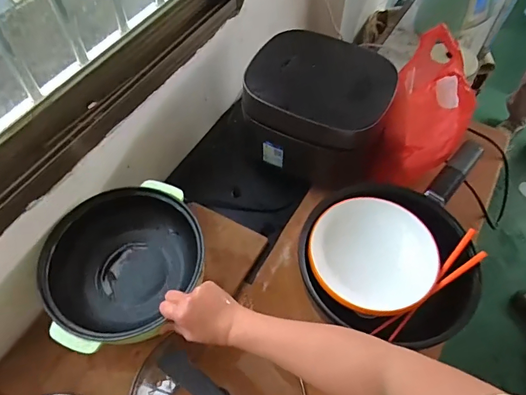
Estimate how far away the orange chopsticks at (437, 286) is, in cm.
62.2
